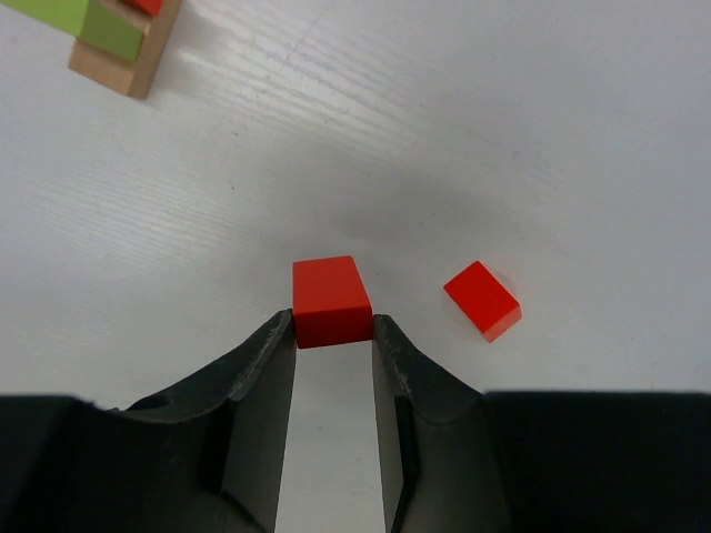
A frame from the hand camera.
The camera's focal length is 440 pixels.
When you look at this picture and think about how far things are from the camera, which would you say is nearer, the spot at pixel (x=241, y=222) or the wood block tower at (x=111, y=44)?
the wood block tower at (x=111, y=44)
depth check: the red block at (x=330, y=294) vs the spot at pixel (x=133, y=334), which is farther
the spot at pixel (x=133, y=334)
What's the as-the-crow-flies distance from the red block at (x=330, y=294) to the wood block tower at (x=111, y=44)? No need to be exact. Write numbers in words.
twelve centimetres
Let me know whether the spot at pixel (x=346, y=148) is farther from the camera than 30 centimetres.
no
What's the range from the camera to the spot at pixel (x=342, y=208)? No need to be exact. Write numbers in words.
twenty-three centimetres
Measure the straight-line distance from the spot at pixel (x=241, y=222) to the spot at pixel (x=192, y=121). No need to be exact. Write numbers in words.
five centimetres
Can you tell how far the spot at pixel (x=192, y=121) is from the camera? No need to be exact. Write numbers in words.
twenty-one centimetres
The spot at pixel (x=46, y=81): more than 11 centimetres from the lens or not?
yes
